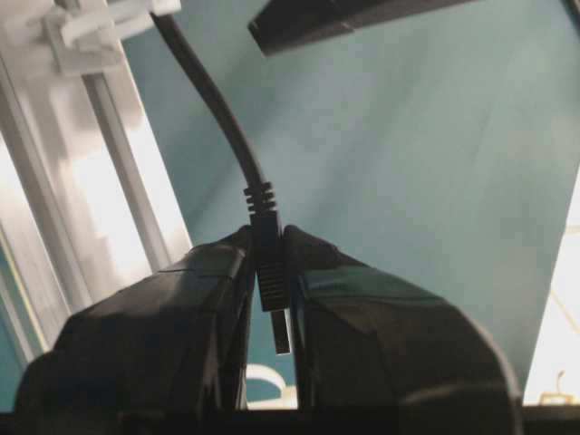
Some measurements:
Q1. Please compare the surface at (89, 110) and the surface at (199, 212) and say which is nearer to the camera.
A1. the surface at (89, 110)

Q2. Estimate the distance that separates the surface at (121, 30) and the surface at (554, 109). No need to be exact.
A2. 419 mm

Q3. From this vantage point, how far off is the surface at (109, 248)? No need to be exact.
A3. 179 mm

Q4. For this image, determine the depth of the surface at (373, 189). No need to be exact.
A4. 311 mm

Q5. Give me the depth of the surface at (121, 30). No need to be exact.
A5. 171 mm

